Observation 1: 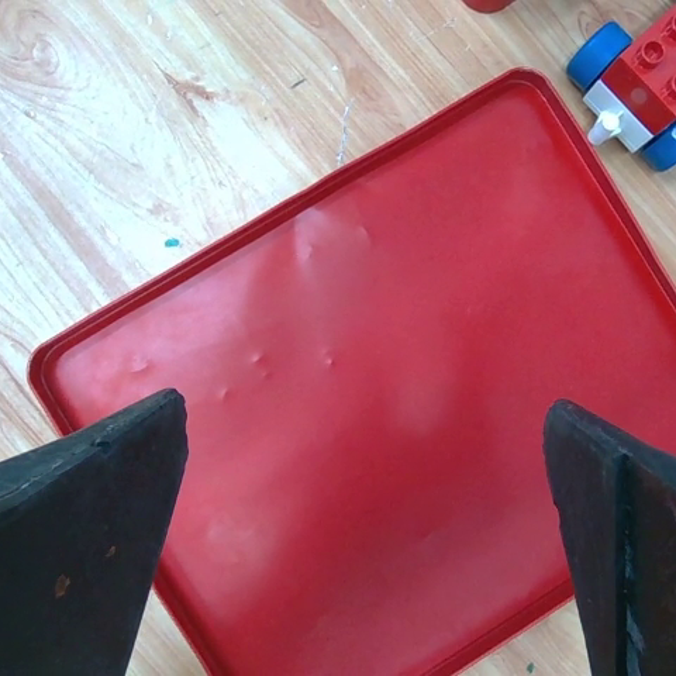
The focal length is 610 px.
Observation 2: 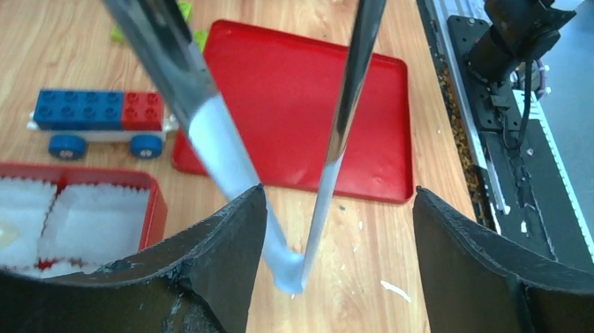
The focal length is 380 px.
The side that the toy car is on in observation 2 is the left.
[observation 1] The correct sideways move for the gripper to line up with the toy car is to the right.
